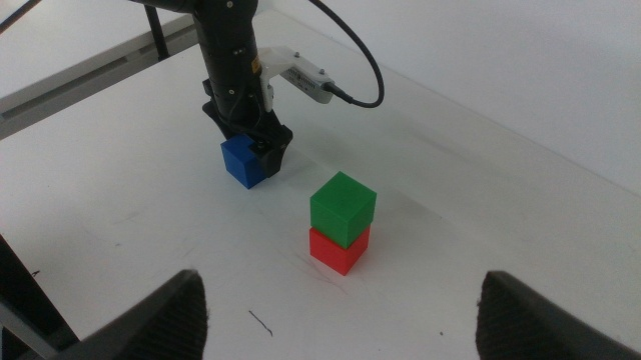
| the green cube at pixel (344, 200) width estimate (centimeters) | 7 |
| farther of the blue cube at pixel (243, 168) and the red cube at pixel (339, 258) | blue cube |
